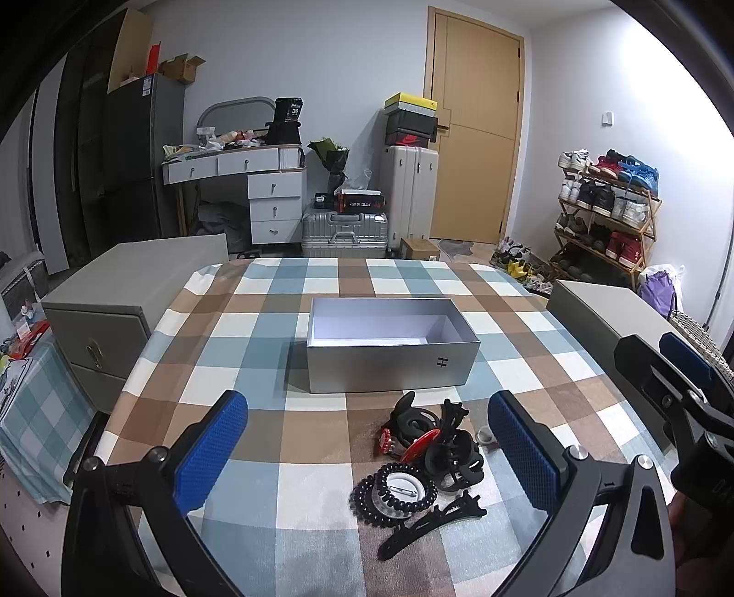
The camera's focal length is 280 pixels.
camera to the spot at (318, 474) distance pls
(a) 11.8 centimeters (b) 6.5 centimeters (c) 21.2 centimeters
c
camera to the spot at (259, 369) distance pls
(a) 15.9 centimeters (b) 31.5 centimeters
b
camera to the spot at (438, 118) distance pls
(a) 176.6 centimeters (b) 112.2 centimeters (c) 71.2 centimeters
a
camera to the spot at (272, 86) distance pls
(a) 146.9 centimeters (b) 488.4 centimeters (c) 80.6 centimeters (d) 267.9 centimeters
a
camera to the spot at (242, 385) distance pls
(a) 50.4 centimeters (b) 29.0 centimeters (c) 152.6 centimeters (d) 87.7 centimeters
b
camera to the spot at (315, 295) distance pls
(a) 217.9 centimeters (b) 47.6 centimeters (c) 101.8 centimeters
b
